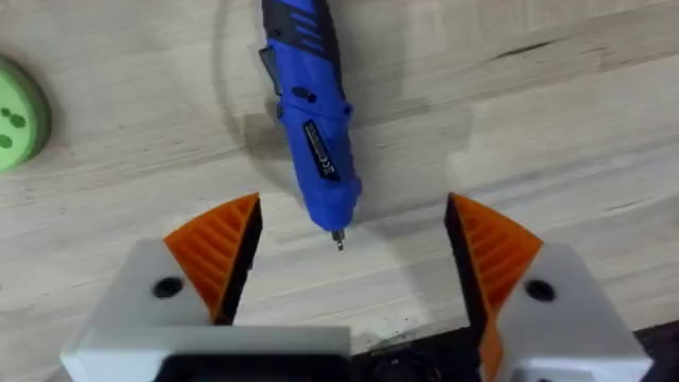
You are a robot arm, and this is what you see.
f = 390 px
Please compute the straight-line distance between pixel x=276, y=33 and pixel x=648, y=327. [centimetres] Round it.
52

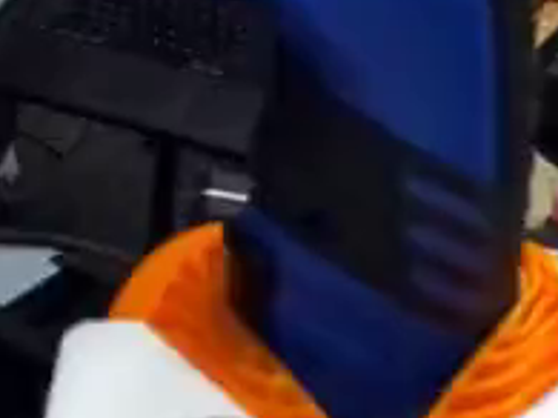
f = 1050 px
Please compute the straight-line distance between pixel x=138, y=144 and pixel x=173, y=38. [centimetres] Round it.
161

